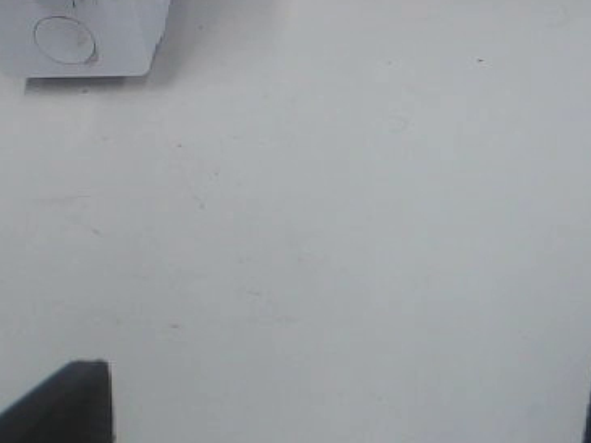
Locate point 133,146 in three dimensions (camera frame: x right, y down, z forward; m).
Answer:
(-0.099, -0.047, 0.507)

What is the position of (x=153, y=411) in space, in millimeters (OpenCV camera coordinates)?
(-67, 90, 391)

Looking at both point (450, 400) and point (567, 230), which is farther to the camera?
point (567, 230)

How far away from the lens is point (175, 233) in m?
0.460

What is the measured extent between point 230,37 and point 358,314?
249 mm

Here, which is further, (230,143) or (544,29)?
(544,29)

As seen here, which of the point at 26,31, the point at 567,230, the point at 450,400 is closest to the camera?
the point at 450,400

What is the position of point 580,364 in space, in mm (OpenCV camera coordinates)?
(140, 70, 391)

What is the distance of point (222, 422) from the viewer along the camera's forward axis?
0.384m

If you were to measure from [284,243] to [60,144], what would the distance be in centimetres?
16.2

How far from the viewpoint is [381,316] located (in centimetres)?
41.6

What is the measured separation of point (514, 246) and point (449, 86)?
0.454ft

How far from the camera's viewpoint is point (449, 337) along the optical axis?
0.405 meters

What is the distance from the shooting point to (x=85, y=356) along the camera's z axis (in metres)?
0.413

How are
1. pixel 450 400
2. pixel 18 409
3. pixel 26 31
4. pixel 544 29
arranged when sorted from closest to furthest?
1. pixel 18 409
2. pixel 450 400
3. pixel 26 31
4. pixel 544 29

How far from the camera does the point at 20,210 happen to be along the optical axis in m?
0.478

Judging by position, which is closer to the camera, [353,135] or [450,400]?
[450,400]

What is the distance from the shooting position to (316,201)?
0.470 metres

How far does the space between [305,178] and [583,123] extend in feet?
0.594

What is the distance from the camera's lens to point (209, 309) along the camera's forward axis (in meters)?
0.425

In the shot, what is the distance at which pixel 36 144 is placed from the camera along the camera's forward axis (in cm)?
51.2

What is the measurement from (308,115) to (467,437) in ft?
0.767

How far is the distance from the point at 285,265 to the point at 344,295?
0.037 m
